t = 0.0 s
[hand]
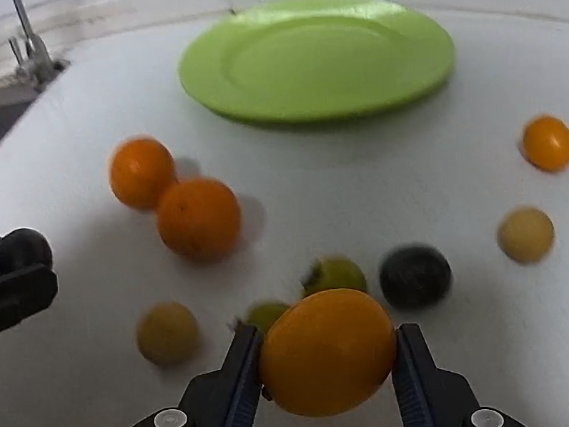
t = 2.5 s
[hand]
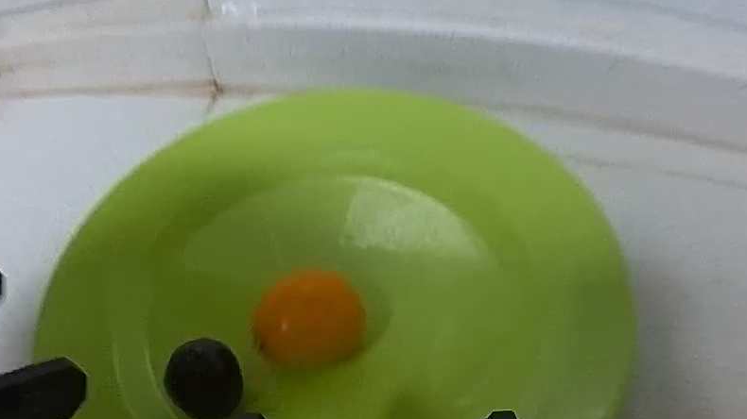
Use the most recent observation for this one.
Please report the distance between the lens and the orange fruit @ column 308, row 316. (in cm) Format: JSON {"value_cm": 18.7}
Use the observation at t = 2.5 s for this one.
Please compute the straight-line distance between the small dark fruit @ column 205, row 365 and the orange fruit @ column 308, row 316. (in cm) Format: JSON {"value_cm": 3.7}
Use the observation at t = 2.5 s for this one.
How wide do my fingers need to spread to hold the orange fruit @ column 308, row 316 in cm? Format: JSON {"value_cm": 3.9}
